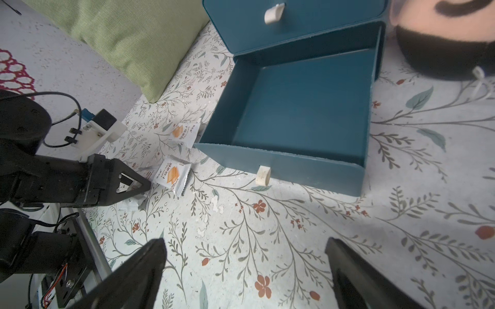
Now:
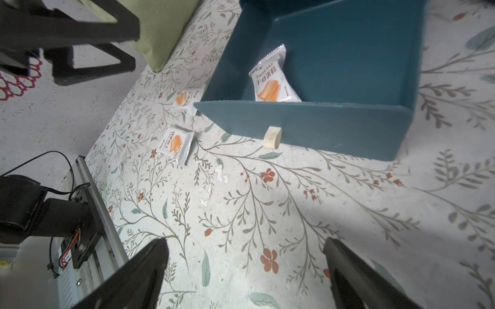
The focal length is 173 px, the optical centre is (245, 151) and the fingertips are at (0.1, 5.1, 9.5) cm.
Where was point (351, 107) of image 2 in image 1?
[322, 160]
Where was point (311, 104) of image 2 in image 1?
[293, 156]
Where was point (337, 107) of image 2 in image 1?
[312, 160]
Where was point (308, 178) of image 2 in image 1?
[294, 209]
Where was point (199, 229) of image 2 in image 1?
[196, 259]
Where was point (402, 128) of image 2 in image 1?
[359, 177]
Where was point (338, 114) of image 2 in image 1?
[314, 164]
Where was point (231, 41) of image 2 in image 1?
[226, 89]
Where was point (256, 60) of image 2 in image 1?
[247, 102]
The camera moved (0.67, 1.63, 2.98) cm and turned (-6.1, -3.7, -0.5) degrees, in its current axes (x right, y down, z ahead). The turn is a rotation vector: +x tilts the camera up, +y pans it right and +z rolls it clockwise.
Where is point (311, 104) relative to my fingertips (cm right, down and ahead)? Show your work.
Match in image 1: (293, 156)
Lens distortion: small, but non-square pixels can throw off triangulation
Depth ≈ 11.4 cm
Right of the camera ≈ 4.4 cm
Down from the camera ≈ -2.9 cm
From the fingertips = (right, down, depth) - fingertips = (4.4, -2.9, 11.4) - (0.1, 5.1, 9.5) = (4.3, -8.0, 1.9) cm
Between the fingers? no
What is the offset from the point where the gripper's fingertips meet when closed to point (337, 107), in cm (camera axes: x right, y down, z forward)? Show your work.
Match in image 1: (312, 160)
Lens distortion: small, but non-square pixels can throw off triangulation
Depth ≈ 10.5 cm
Right of the camera ≈ 5.6 cm
Down from the camera ≈ -2.5 cm
From the fingertips = (right, down, depth) - fingertips = (5.6, -2.5, 10.5) - (0.1, 5.1, 9.5) = (5.5, -7.6, 1.0) cm
Between the fingers? no
